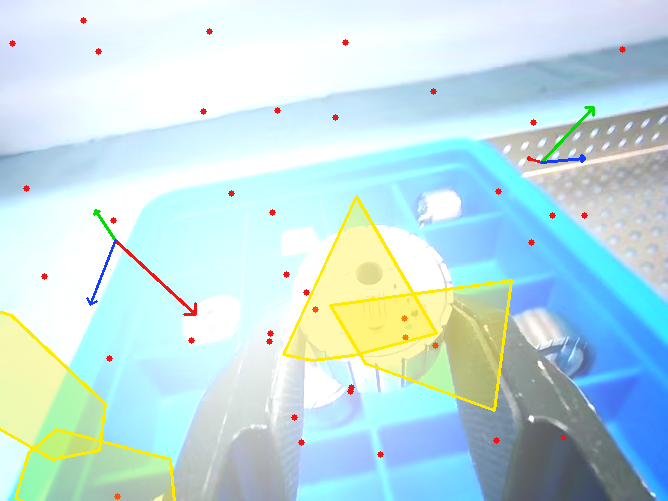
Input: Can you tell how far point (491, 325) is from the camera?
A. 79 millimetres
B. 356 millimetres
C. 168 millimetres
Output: A
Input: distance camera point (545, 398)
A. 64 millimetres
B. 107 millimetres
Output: A
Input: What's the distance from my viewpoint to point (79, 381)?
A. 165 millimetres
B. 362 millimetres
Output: A
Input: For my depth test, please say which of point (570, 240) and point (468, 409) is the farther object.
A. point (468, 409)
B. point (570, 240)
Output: B
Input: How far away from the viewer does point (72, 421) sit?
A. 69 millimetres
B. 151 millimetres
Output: B
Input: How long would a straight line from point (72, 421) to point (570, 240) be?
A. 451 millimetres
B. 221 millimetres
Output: B
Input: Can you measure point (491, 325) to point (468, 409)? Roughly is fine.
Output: 18 millimetres
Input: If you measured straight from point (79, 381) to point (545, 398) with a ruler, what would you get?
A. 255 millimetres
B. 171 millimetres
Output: B
